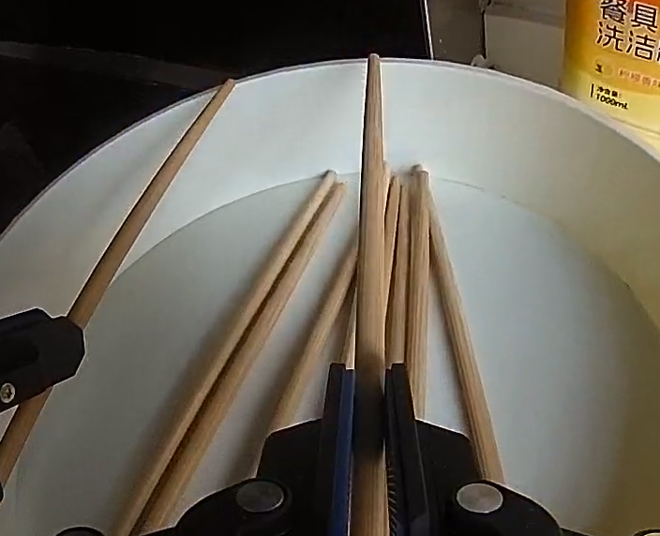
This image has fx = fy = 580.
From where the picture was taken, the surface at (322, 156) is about 25.9 cm away.
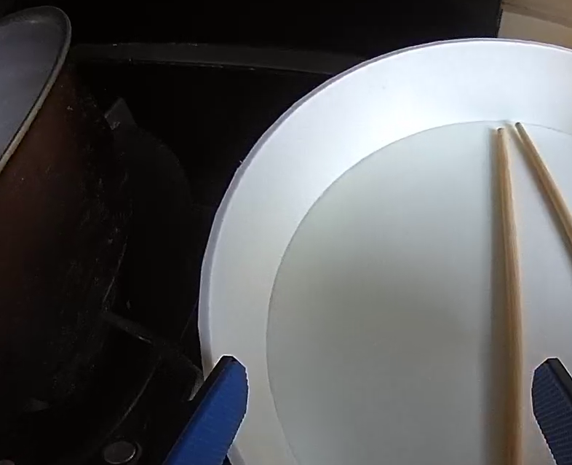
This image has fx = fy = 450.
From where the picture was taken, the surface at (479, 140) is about 24.2 cm away.
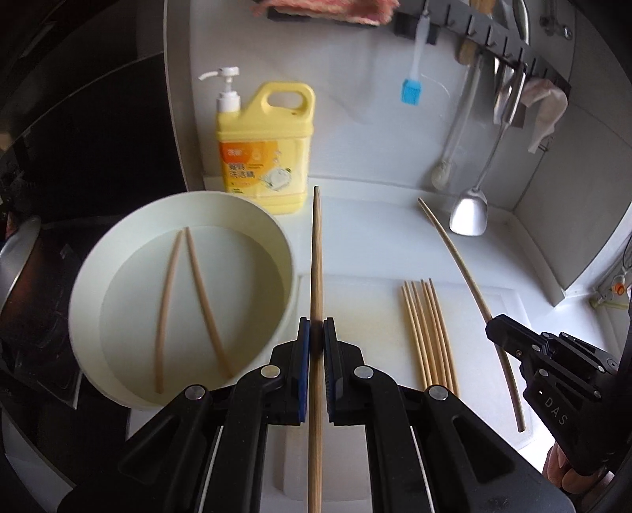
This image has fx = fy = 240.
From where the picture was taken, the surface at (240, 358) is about 22.4 cm away.
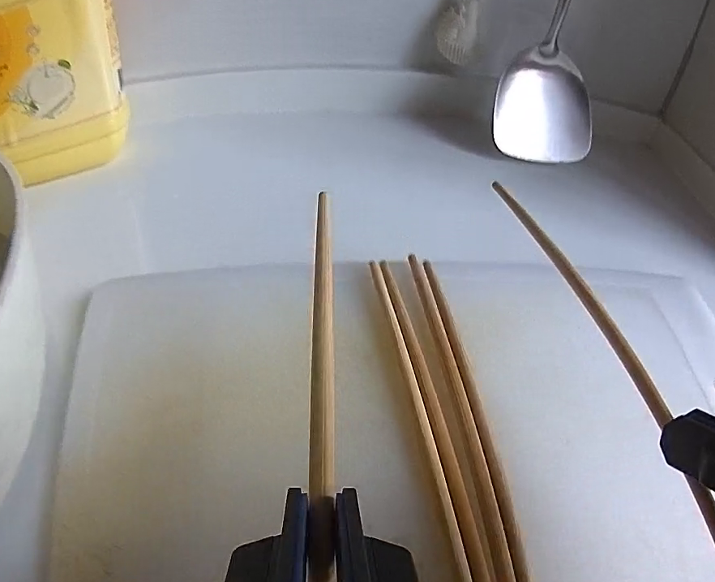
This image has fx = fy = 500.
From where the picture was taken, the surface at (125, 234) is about 27.5 cm away.
